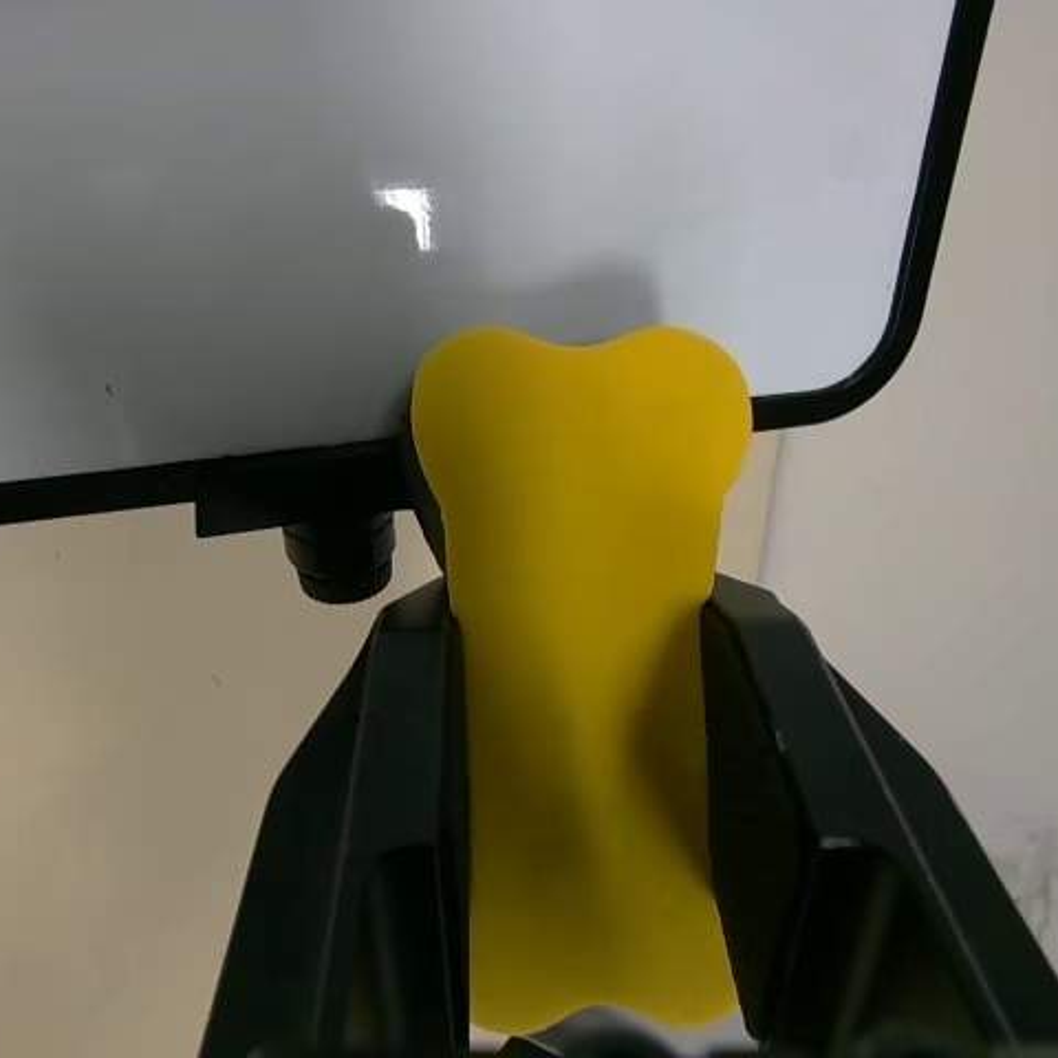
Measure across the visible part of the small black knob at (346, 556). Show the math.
Actual size ~ 1.2 cm
Edge pixels: (291, 564), (393, 550)
Size in the image = sqrt((393 - 291)**2 + (564 - 550)**2) = 103 px
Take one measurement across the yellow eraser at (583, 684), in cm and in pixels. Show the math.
Actual size ~ 6.6 cm
Edge pixels: (579, 348), (588, 1007)
Size in the image = sqrt((588 - 579)**2 + (1007 - 348)**2) = 659 px
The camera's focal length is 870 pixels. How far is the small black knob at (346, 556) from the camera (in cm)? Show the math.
Distance from the camera = focal length * actual size / size in the image = 870 * 1.2 / 103 = 10.1 cm
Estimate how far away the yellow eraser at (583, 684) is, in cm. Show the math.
Distance from the camera = focal length * actual size / size in the image = 870 * 6.6 / 659 = 8.7 cm
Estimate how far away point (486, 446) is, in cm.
8.3
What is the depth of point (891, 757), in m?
0.07
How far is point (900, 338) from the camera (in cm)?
11.2
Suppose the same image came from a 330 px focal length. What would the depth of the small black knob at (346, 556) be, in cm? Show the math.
Distance from the camera = focal length * actual size / size in the image = 330 * 1.2 / 103 = 3.8 cm
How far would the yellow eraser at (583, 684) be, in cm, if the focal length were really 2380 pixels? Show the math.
Distance from the camera = focal length * actual size / size in the image = 2380 * 6.6 / 659 = 23.8 cm
